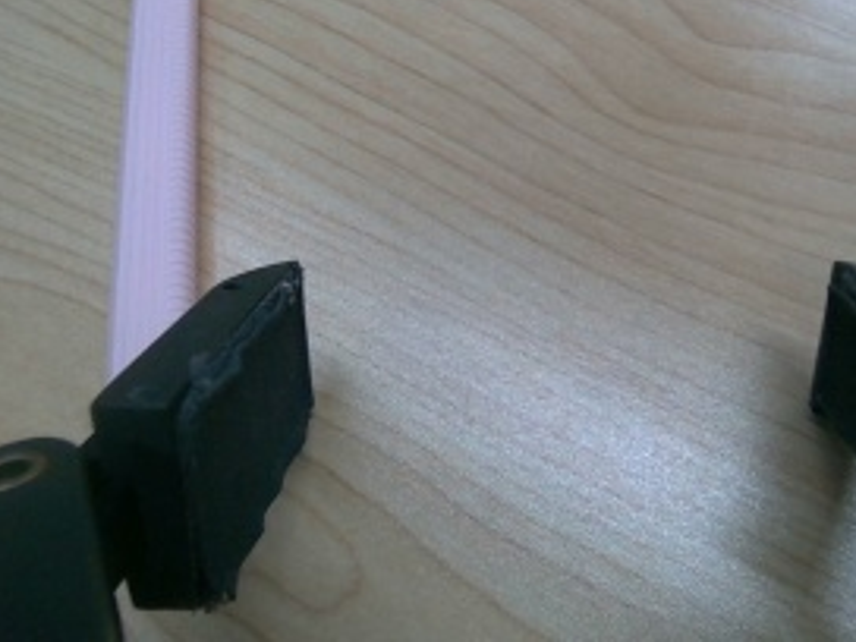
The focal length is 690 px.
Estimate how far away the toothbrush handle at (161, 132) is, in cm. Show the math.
True span ≈ 1.4 cm
Edge pixels: (125, 130), (197, 135)
Span in the image = √((197 - 125)² + (135 - 130)²) = 72 px
Depth = focal length × true span / span in the image = 690 × 1.4 / 72 = 13.4 cm
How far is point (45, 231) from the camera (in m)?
0.12
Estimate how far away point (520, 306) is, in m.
0.11
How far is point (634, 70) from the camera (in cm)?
13.8
